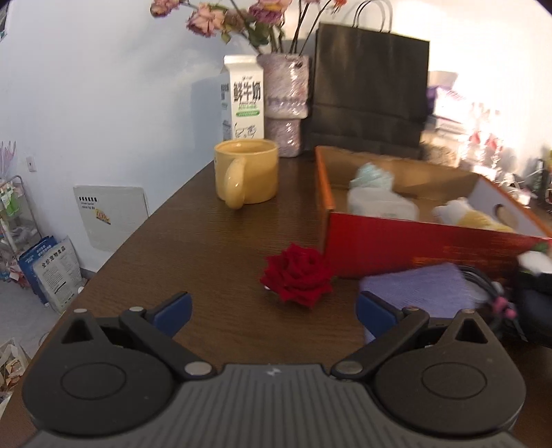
Query: Measured horizontally, which side edge of the photo is a longer distance from the red cardboard box at (x=359, y=246): left or right? Format: JSON
Result: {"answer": "left"}
Query: In a nearest-first ordering of the red rose at (x=297, y=274) and the yellow mug by distance from the camera, would placing the yellow mug first be correct or wrong? Format: JSON
Result: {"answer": "wrong"}
Query: If objects were handed over in order from the top of the image to the bottom, which of the yellow mug or the red rose at (x=297, y=274) would be handed over first? Format: JSON
Result: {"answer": "the yellow mug"}
Query: Is the claim 'the red cardboard box at (x=359, y=246) is not on the left side of the photo' correct? Format: JSON
Result: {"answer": "yes"}
Query: Is it correct to say that the yellow mug sits nearer to the camera than the red rose at (x=297, y=274)? Format: JSON
Result: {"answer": "no"}
